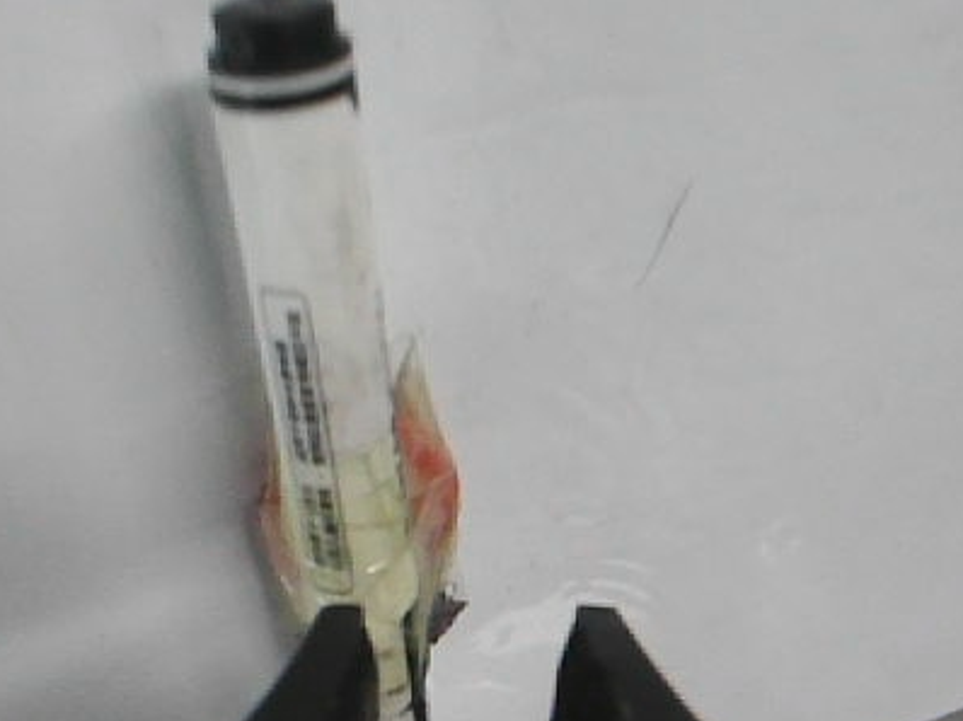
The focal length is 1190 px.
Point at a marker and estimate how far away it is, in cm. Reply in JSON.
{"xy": [281, 61], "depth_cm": 13.8}
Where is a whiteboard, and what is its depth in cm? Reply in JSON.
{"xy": [806, 153], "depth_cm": 18.2}
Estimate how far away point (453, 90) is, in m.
0.159
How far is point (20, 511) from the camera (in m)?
0.165
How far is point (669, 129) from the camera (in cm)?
17.2
